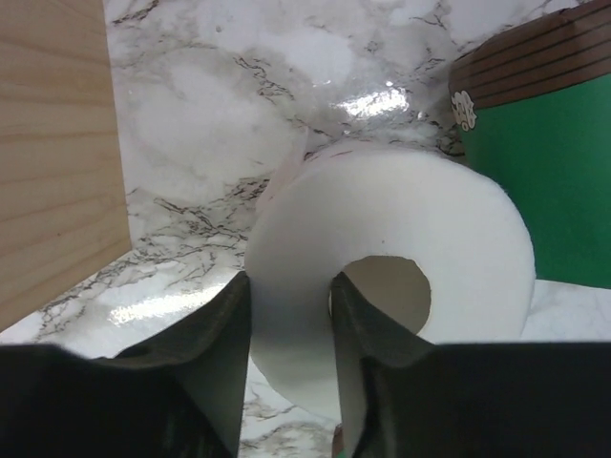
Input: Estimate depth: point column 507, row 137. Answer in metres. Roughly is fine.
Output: 0.16
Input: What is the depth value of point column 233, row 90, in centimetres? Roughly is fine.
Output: 23
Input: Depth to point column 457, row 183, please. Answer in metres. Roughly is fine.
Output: 0.12
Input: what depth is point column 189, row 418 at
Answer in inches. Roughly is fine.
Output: 3
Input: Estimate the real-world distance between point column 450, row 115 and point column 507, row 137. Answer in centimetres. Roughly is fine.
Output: 8
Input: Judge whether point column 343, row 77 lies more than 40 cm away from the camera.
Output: no
